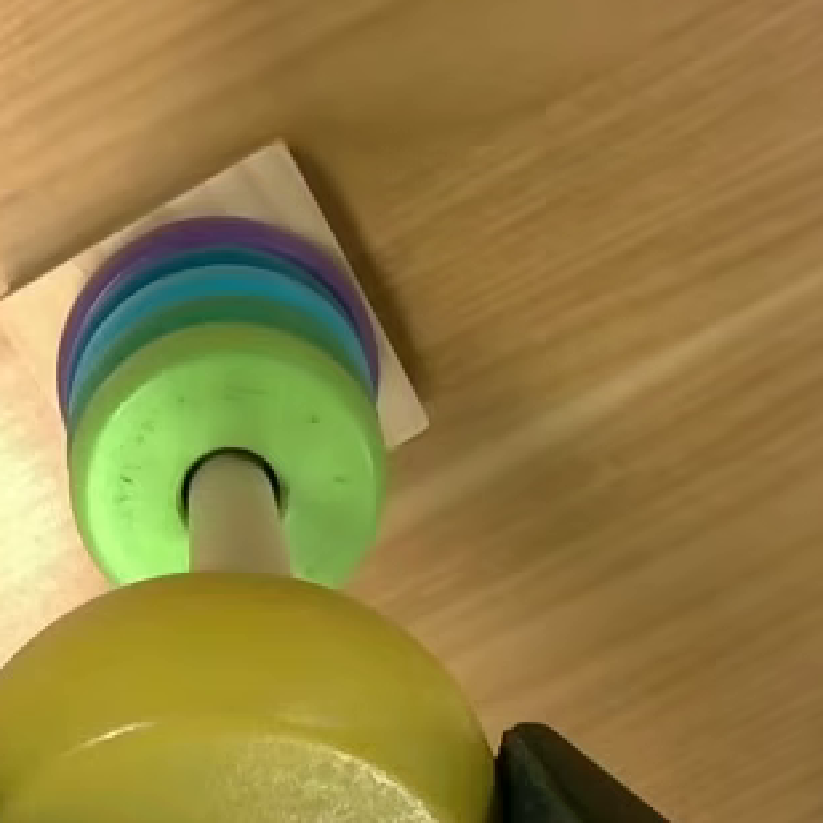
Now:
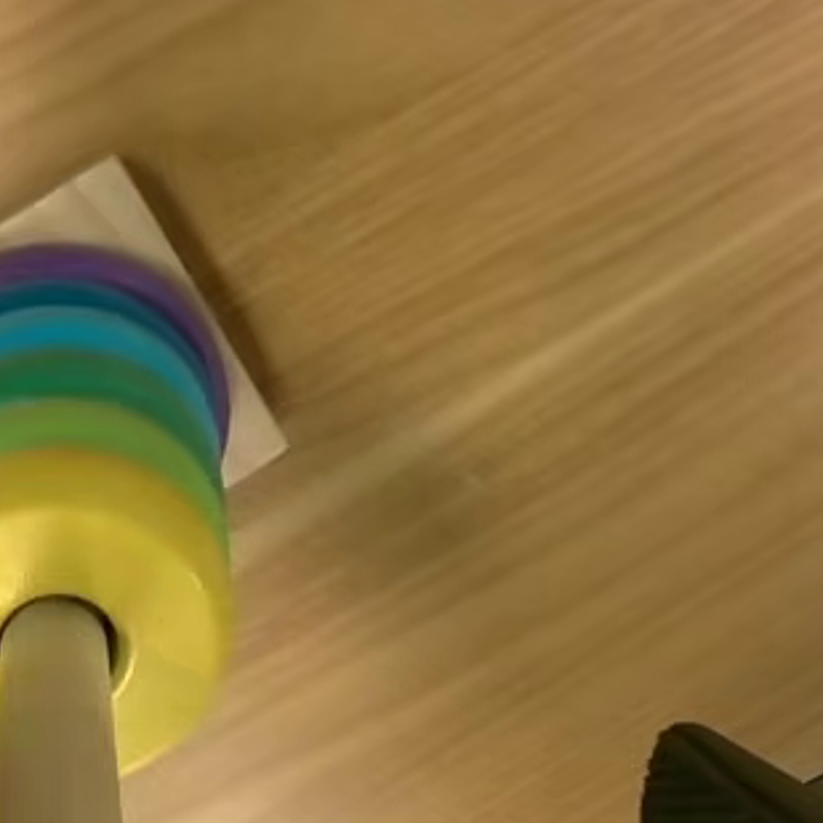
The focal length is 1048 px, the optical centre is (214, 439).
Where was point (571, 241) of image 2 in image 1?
[716, 233]
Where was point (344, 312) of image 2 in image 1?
[489, 297]
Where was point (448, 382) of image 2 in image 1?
[588, 369]
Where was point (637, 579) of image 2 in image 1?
[773, 577]
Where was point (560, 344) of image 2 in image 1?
[702, 336]
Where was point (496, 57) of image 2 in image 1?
[648, 53]
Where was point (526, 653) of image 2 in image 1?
[656, 645]
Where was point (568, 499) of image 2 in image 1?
[705, 491]
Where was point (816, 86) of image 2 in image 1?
out of view
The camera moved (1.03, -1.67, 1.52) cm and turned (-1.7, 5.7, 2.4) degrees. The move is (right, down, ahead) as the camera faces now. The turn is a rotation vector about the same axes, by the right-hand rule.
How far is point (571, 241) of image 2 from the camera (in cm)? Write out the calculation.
In image 1: (716, 233)
Lens distortion: small
With the camera's turn undone = (716, 233) rotated by (1.7, -5.7, -2.4) degrees = (587, 192)
Parallax in y = 192 - 241 = -49 px
Pixels from centre = 192 - 439 = -247 px
Depth = (focal length × move down - pixels from centre × move ahead) / parallax = (1048 × (-1.67) - (-247) × 1.52) / (-49) = (-1750.16 - (-375.44)) / (-49) = -1374.72 / (-49) = 28.1 cm
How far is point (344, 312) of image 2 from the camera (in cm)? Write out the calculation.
In image 1: (489, 297)
Lens distortion: small
With the camera's turn undone = (489, 297) rotated by (1.7, -5.7, -2.4) degrees = (374, 259)
Parallax in y = 259 - 312 = -53 px
Pixels from centre = 259 - 439 = -180 px
Depth = (focal length × move down - pixels from centre × move ahead) / parallax = (1048 × (-1.67) - (-180) × 1.52) / (-53) = (-1750.16 - (-273.6)) / (-53) = -1476.56 / (-53) = 27.9 cm
